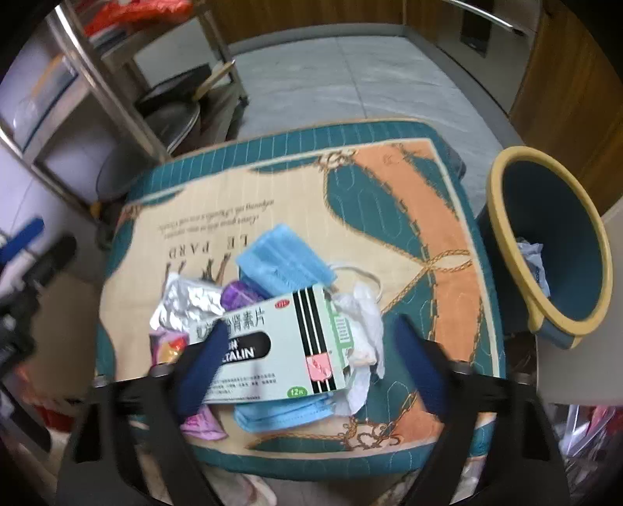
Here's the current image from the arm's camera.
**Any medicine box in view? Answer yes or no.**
yes

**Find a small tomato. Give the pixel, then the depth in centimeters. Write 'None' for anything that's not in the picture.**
None

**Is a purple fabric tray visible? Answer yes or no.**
no

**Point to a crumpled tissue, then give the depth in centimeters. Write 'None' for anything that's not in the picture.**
(362,331), 15.5 centimeters

